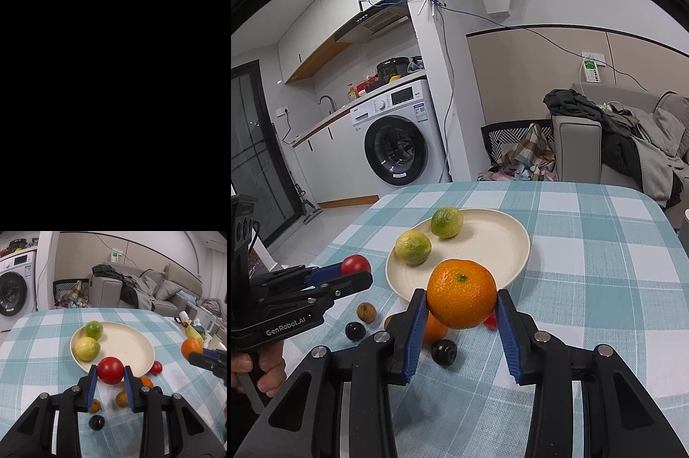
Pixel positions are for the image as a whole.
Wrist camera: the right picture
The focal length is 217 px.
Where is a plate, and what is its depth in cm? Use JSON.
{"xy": [486, 243], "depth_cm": 29.4}
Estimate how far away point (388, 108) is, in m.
0.946
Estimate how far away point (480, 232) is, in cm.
31.5
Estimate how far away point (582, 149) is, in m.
0.703
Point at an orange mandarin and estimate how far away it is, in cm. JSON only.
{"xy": [461, 293], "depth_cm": 10.1}
